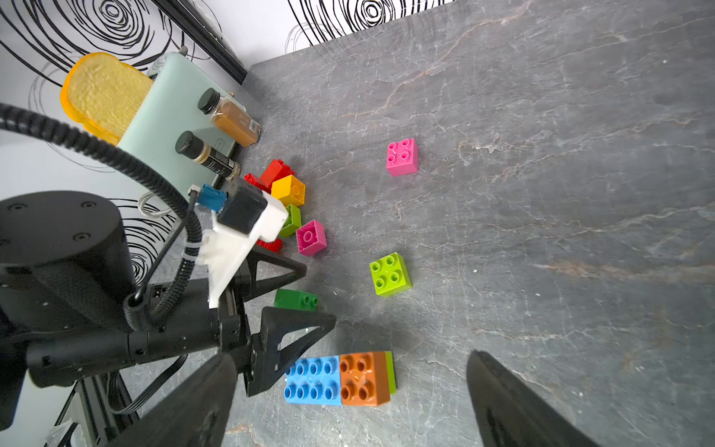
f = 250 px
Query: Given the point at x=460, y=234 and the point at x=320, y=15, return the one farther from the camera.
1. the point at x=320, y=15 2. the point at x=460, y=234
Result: 1. the point at x=320, y=15
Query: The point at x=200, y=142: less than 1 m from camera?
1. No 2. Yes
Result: 2. Yes
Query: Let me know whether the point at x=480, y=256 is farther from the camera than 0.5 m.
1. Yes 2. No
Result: 2. No
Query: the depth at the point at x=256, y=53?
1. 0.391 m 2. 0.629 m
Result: 2. 0.629 m
